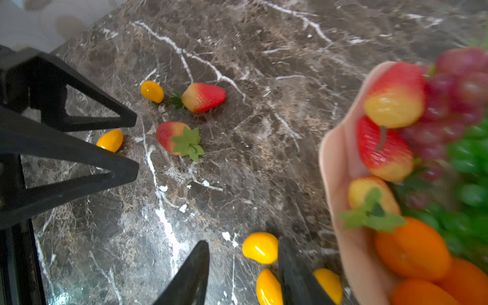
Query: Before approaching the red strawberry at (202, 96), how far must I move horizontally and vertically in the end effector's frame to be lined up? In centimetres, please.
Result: left 5.3, then up 4.4
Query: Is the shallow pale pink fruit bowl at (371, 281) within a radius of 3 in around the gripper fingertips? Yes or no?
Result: no
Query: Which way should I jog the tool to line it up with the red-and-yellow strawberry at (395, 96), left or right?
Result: right
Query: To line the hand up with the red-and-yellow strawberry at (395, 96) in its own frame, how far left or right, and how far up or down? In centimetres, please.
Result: right 12.2, then up 6.2
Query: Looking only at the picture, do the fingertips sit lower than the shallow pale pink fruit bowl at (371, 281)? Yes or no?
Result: no
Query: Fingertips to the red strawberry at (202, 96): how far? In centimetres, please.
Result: 18.9
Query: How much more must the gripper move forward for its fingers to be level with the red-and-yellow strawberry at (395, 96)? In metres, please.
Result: 0.076
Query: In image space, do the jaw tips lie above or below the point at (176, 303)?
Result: above
